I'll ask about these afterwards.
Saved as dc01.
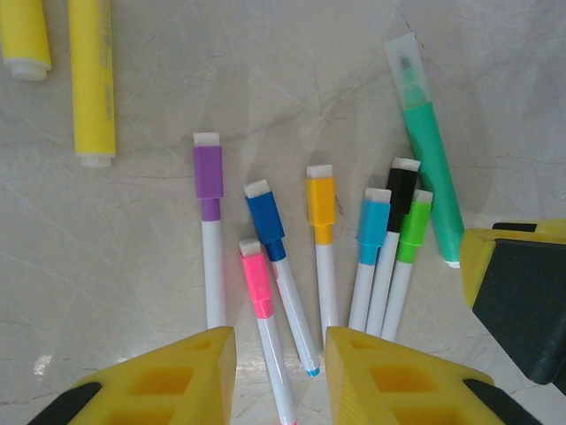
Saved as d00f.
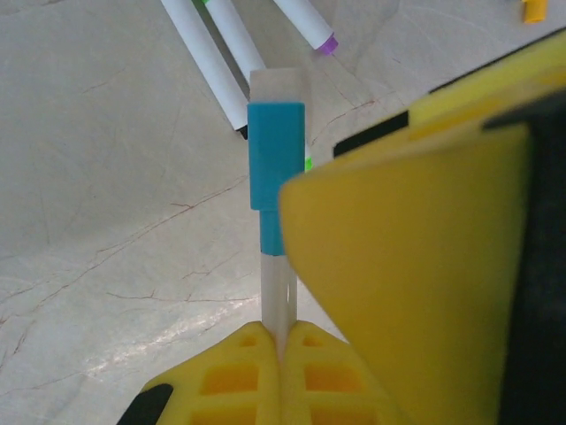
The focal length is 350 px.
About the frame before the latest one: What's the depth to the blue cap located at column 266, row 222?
17.0 cm

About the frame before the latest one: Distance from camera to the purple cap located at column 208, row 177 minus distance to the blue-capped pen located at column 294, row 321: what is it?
-2.4 cm

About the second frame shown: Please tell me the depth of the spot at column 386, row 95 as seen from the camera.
16.5 cm

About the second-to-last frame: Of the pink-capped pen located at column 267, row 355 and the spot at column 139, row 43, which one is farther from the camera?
The pink-capped pen located at column 267, row 355

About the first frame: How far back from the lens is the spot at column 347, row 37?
17.7 cm

